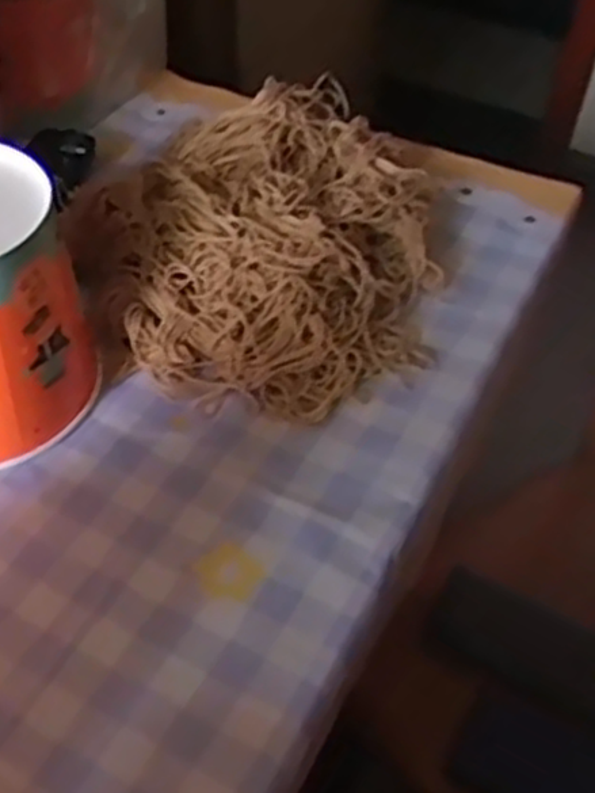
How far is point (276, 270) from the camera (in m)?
0.639
